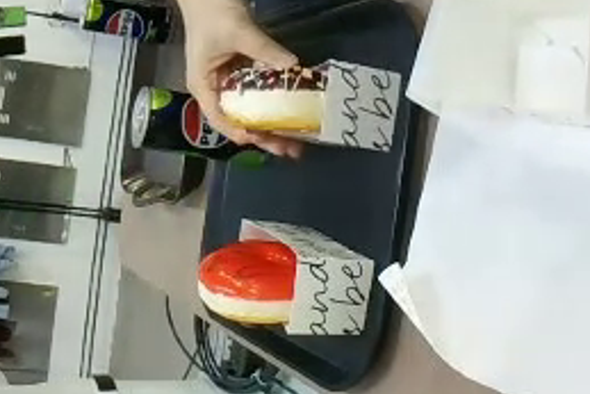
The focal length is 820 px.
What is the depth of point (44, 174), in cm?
365.4
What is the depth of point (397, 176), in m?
0.517
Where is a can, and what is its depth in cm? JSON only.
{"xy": [137, 19], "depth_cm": 101.6}
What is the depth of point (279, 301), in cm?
52.7
